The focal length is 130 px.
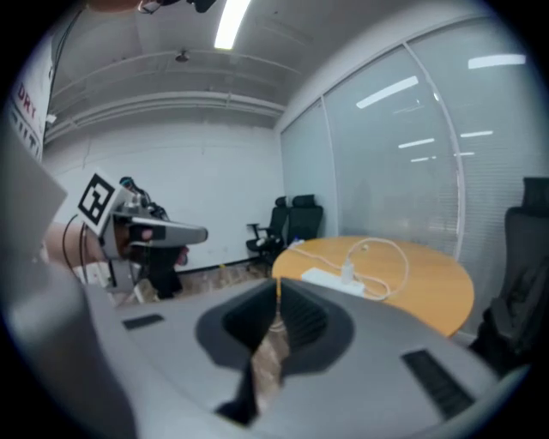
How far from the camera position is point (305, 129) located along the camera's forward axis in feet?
5.203

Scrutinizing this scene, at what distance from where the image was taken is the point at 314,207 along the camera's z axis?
1550mm

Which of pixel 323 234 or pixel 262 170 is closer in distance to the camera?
pixel 323 234

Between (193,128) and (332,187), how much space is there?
7.919ft

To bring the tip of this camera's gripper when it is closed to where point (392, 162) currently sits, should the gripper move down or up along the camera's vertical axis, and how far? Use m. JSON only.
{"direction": "up", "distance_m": 0.463}

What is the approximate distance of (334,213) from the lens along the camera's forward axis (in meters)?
1.361

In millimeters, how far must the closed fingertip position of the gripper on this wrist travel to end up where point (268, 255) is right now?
1474

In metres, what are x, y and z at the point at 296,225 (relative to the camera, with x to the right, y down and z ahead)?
(0.238, 0.127, 1.674)

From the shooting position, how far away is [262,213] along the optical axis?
2.343 m

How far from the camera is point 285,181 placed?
224.1 centimetres

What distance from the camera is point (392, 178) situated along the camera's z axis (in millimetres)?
784

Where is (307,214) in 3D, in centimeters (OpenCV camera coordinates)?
(36.6, -0.8, 158.5)

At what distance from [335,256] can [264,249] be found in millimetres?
1335

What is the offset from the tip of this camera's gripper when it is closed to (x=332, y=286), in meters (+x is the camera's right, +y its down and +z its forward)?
(0.186, 0.183, 0.269)

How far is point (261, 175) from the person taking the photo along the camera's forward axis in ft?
7.483

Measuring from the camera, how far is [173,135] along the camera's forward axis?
160.3 centimetres

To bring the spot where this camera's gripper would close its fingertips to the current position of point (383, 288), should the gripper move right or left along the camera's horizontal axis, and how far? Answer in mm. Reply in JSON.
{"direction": "right", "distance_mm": 371}

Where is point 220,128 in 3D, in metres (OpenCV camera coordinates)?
(-1.037, -1.557, 1.924)

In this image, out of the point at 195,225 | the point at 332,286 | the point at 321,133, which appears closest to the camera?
the point at 332,286

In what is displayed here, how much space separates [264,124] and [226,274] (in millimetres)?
2837

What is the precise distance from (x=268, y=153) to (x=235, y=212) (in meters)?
1.274

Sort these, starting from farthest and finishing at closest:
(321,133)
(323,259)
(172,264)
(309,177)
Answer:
(309,177), (321,133), (323,259), (172,264)

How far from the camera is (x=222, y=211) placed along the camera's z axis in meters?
2.064

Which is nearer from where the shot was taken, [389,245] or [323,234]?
[389,245]

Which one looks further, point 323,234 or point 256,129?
point 256,129

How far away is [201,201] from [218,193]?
30.9 cm

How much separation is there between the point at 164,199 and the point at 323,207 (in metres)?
2.376
